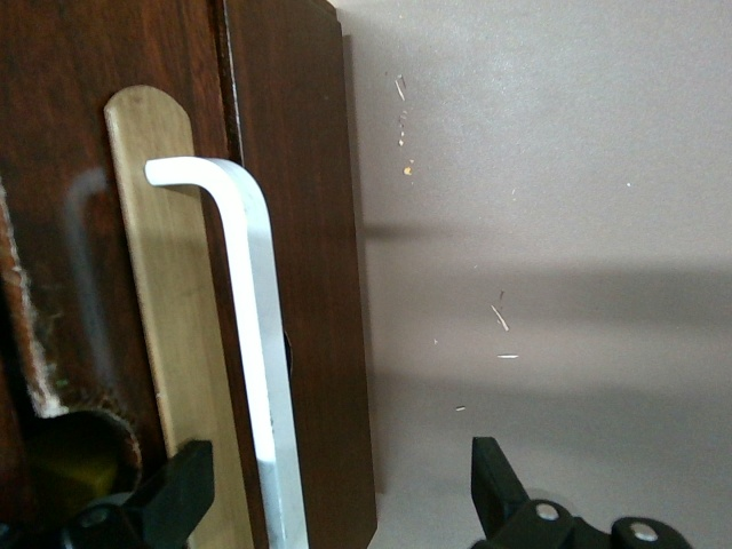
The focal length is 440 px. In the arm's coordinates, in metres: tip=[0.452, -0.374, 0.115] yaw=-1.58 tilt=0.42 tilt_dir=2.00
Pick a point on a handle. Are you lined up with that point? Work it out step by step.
Handle: at (257, 344)
Where the gripper would land: (341, 447)
Error right in the image ≈ -0.008 m
Error up in the image ≈ 0.053 m
Image right, in the arm's axes = (cos(yaw), sin(yaw)) = (cos(-1.58), sin(-1.58)) = (-0.009, -1.000)
Image up, in the arm's axes = (-sin(yaw), cos(yaw)) = (1.000, -0.009)
Move = error right × image right + error up × image up = -0.008 × (-0.009, -1.000) + 0.053 × (1.000, -0.009) = (0.053, 0.008) m
New position = tip + move = (0.452, -0.374) + (0.053, 0.008) = (0.505, -0.366) m
Distance to move = √(0.053² + 0.008²) = 0.054 m
Lined up (within 0.02 m)? 0.054 ≥ 0.02, so no
